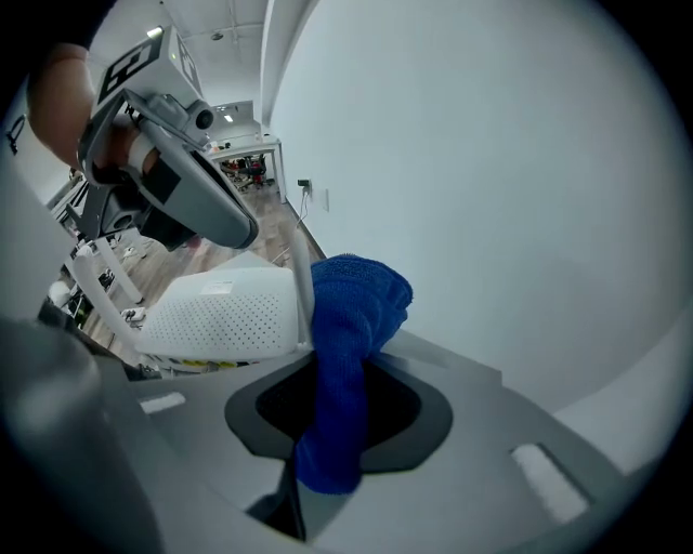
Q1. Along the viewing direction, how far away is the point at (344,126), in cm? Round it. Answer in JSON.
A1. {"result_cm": 39}

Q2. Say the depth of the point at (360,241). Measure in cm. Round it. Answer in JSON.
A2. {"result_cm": 49}

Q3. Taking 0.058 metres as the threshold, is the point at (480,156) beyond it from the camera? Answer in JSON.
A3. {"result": true}

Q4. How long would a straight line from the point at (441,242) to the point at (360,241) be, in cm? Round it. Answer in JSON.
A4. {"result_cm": 28}

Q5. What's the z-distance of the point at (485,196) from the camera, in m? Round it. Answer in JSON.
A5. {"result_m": 0.16}

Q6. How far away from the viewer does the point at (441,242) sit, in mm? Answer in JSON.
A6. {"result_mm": 242}

